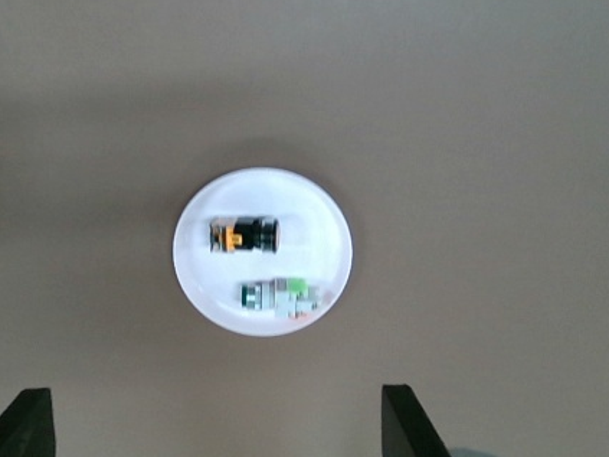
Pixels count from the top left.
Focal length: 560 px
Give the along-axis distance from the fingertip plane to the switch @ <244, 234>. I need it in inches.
15
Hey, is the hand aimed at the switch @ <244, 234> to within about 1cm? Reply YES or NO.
NO
